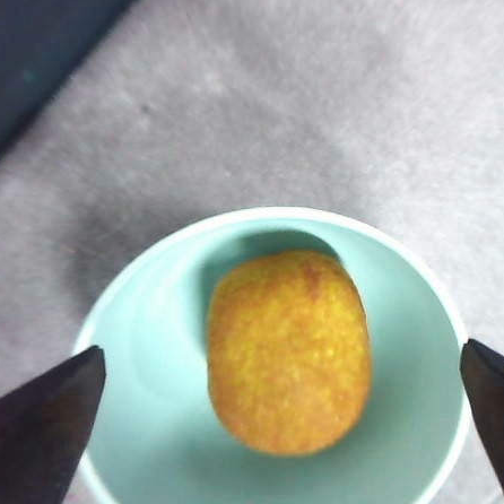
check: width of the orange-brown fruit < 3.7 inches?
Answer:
yep
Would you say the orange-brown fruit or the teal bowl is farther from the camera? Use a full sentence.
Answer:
Of the pair the orange-brown fruit and the teal bowl, the one farther out is the teal bowl.
